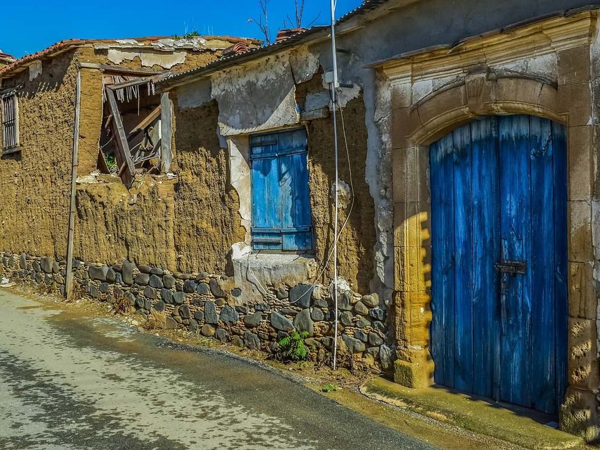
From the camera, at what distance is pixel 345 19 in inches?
219

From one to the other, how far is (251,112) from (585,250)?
3891 mm

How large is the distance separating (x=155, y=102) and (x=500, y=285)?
27.6ft

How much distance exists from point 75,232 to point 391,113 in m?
6.54

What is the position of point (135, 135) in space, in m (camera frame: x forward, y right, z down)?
(11.47, -3.07, -1.67)

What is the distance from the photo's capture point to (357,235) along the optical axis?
5.80 metres

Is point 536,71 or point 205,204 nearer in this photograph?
point 536,71

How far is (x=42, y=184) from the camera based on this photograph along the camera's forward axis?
11.0 metres

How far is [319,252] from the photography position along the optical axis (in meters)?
6.17

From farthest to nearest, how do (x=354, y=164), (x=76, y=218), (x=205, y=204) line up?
1. (x=76, y=218)
2. (x=205, y=204)
3. (x=354, y=164)

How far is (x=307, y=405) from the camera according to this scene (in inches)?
197

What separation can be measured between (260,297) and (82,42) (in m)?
5.83

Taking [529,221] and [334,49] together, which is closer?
[529,221]

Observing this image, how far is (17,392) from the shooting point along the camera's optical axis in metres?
5.32

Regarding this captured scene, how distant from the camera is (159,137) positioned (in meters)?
11.2

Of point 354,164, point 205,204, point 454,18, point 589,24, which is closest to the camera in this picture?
point 589,24

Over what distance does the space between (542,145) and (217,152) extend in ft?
12.7

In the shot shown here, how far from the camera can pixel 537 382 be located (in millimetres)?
4631

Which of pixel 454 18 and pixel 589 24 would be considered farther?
pixel 454 18

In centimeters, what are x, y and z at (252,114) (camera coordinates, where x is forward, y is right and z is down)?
(682, -52, -122)

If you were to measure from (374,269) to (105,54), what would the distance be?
693 cm

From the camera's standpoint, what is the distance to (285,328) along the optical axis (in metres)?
6.46

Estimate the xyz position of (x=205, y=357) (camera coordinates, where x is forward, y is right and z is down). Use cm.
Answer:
(658, -101, 142)
